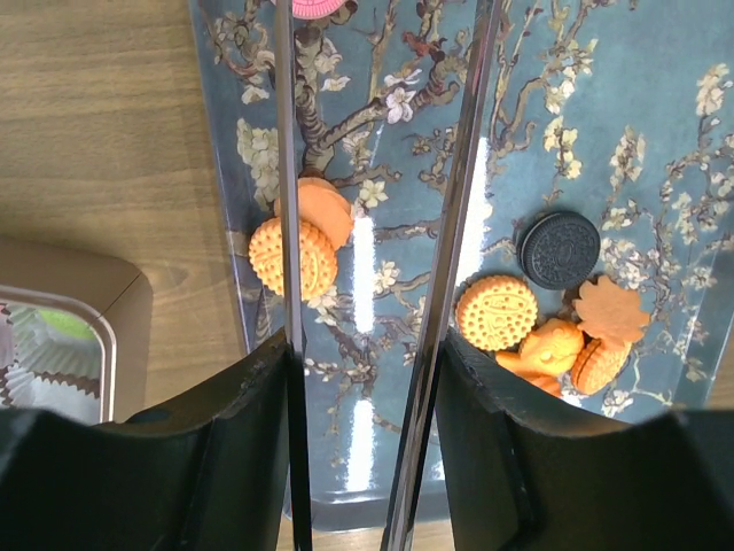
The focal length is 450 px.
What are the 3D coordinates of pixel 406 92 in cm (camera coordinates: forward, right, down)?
(22.2, 1.8, -9.3)

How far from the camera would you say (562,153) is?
9.57 inches

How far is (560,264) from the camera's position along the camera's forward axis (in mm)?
255

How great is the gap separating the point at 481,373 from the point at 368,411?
21.4 centimetres

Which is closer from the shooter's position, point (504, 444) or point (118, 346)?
point (504, 444)

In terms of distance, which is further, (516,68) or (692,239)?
(692,239)

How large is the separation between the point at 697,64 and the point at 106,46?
296 millimetres

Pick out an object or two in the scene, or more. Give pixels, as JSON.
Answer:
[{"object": "pink cookie", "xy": [321, 6]}]

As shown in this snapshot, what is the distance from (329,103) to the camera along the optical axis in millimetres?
221

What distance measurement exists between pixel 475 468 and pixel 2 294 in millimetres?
210

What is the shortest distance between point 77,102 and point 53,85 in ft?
0.04

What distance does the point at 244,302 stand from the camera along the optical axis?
9.68 inches

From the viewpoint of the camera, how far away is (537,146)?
0.24 meters

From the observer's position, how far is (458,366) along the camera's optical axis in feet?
0.34

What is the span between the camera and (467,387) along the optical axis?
3.65 inches

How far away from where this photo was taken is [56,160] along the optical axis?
222 millimetres

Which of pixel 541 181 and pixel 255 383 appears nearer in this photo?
pixel 255 383

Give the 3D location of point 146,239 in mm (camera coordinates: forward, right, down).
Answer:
(243, -123, -22)
